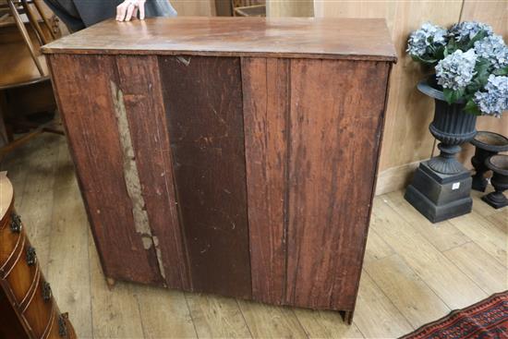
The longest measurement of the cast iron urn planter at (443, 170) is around 0.7 m.
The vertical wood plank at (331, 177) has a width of 0.3 m.
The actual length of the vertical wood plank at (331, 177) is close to 0.8 m.
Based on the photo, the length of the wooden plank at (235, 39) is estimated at 1.1 m.
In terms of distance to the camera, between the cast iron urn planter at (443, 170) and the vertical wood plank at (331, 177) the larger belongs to the cast iron urn planter.
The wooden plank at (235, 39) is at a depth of 2.0 m.
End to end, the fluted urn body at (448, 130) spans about 0.4 m.
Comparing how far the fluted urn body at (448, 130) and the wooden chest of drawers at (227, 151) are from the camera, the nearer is the wooden chest of drawers.
